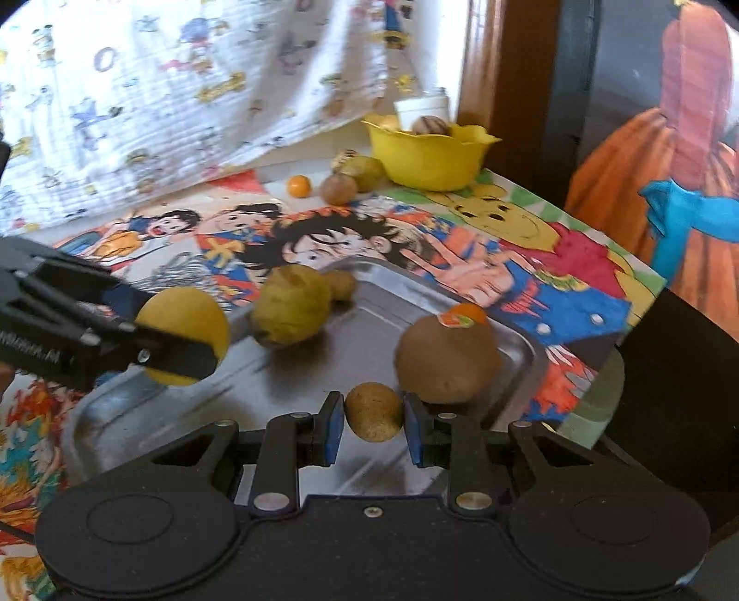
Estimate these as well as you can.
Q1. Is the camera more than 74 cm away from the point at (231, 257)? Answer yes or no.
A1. No.

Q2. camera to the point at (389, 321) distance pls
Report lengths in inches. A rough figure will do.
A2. Roughly 10 in from the viewpoint.

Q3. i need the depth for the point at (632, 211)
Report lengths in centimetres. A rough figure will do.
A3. Looks like 53 cm.

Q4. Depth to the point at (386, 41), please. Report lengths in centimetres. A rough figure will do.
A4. 43 cm.

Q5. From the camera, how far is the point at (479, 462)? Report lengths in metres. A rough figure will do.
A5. I'd say 0.07 m.

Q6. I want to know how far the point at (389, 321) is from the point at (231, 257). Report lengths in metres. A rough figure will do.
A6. I'd say 0.18 m.

